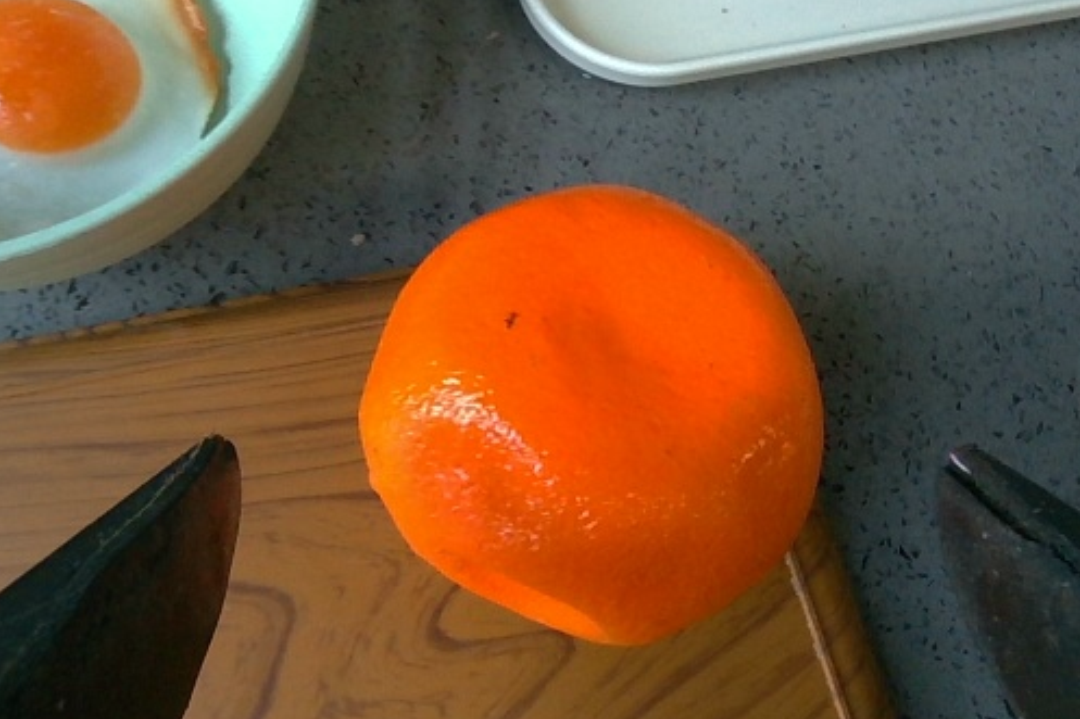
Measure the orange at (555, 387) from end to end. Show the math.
Actual size ~ 6.8 cm
Edge pixels: (393, 306), (807, 513)
Size in the image = sqrt((807 - 393)**2 + (513 - 306)**2) = 463 px
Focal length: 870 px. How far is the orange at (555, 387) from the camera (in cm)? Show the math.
Distance from the camera = focal length * actual size / size in the image = 870 * 6.8 / 463 = 12.8 cm
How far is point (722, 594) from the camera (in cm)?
12.1
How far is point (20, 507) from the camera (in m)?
0.158
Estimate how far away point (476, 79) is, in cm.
21.9
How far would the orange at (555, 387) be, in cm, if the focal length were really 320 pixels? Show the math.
Distance from the camera = focal length * actual size / size in the image = 320 * 6.8 / 463 = 4.7 cm
